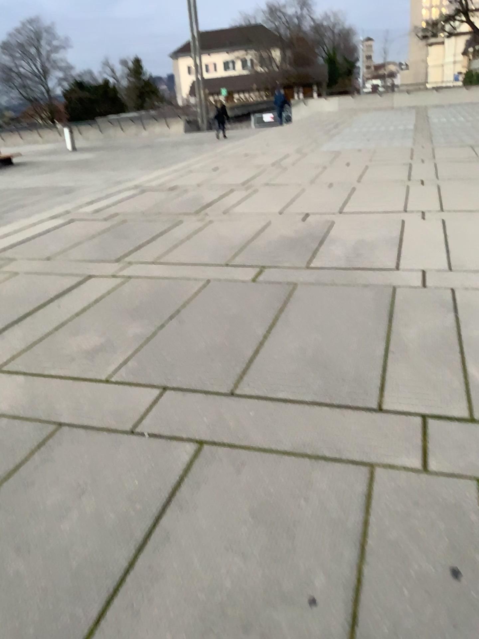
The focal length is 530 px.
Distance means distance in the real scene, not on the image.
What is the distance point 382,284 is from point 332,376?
59.7 inches

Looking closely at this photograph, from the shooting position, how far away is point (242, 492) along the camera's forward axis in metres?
2.09

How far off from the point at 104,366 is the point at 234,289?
143 cm

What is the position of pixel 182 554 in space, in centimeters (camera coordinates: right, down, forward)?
(-19, 83, 183)

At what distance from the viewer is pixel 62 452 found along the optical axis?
7.96ft

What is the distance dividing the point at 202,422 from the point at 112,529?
2.40 ft

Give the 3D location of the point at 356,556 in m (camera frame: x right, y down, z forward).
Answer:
(0.39, 0.81, 1.76)

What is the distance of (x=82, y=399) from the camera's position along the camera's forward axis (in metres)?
2.85

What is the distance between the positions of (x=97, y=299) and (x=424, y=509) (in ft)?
10.1

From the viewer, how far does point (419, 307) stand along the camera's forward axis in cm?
366

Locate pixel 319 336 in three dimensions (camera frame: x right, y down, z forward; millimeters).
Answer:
(512, 155, 3344)

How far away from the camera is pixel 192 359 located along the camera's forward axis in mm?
3180

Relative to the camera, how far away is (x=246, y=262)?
4.88 m

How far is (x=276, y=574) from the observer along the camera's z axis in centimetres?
172

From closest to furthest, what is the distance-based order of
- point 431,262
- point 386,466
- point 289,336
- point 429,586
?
point 429,586 < point 386,466 < point 289,336 < point 431,262

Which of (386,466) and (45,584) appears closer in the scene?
(45,584)

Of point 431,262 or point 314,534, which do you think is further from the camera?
point 431,262

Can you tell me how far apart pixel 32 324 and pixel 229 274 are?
1.66 metres

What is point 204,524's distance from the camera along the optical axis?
1.95 metres

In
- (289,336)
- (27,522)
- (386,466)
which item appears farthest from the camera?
(289,336)

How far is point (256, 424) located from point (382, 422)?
1.90 ft

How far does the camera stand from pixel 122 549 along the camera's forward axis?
6.13ft

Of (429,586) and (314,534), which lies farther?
(314,534)
